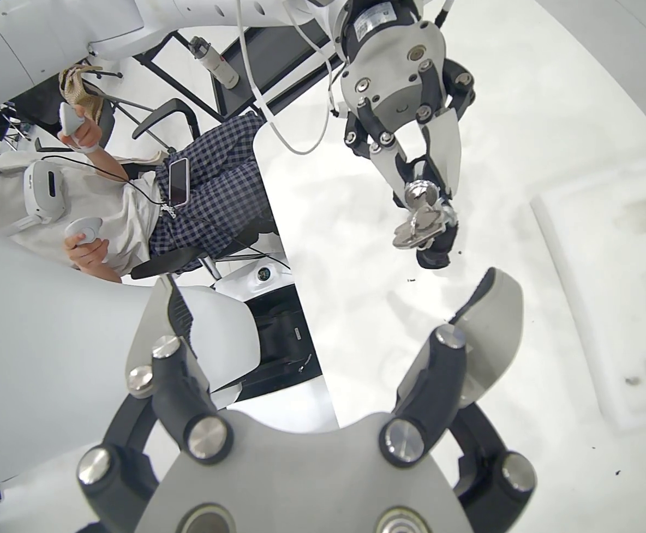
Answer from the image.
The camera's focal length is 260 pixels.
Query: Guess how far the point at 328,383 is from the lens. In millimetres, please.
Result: 481 millimetres
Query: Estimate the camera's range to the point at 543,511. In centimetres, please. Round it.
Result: 32 centimetres
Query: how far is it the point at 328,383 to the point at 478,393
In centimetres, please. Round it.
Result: 44 centimetres
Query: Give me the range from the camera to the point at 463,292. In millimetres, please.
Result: 402 millimetres
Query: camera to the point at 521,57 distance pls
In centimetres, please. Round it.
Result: 39 centimetres
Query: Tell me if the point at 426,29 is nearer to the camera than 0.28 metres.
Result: yes
